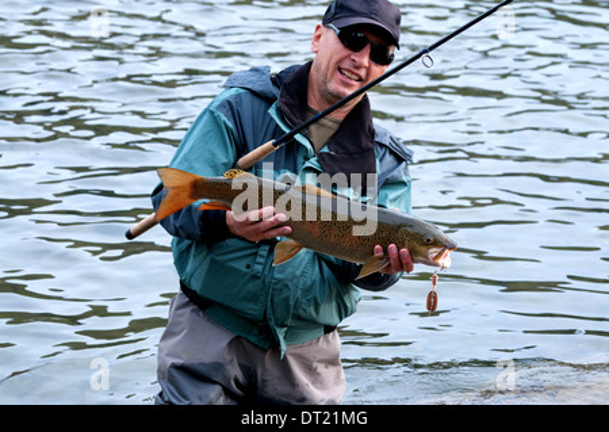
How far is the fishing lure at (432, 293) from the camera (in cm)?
440.6
